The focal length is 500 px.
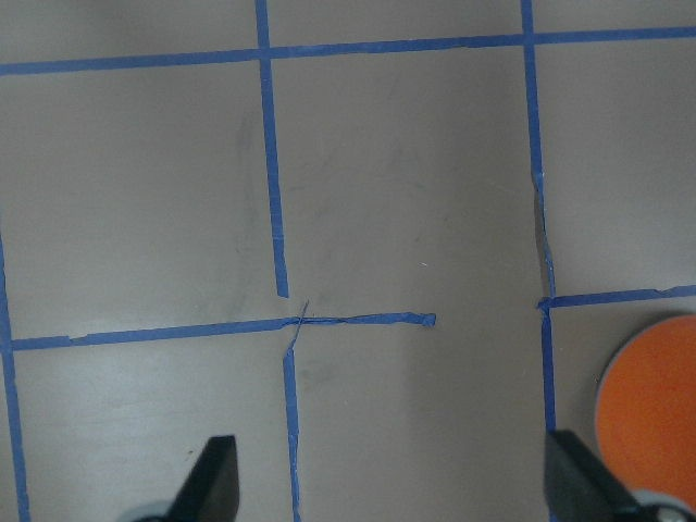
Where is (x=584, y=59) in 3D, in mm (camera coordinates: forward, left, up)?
(454, -208, 180)

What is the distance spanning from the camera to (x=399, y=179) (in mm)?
451

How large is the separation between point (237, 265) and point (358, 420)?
0.179 m

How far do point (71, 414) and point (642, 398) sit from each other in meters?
0.517

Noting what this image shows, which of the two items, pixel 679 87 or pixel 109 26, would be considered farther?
pixel 679 87

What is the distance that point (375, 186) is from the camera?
0.451m

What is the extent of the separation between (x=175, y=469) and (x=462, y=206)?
1.160 ft

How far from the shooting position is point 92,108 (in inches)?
17.09

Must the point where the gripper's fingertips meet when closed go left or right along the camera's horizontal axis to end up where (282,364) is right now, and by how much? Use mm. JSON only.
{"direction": "left", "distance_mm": 76}

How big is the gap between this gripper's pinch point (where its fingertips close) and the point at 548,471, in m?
0.048

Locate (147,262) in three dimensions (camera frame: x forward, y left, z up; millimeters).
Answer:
(444, 183, -4)

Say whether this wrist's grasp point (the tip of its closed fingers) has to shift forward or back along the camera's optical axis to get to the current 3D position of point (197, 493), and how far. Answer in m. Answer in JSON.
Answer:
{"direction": "back", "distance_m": 0.046}

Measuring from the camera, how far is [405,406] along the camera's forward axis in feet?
1.519

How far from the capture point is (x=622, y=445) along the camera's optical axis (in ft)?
1.508

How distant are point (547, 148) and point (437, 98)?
0.362ft

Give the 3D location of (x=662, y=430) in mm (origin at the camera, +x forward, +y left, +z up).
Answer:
(465, -287, -161)

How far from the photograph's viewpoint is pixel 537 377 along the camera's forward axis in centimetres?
46.8

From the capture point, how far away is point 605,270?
46.6cm

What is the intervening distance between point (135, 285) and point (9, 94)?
0.196 m

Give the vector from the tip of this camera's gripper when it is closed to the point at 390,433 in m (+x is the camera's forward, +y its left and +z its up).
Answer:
(0.304, -0.023, -0.102)

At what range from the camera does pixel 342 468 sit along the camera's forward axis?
0.463m

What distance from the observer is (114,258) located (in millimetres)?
442

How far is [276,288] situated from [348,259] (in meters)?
0.070
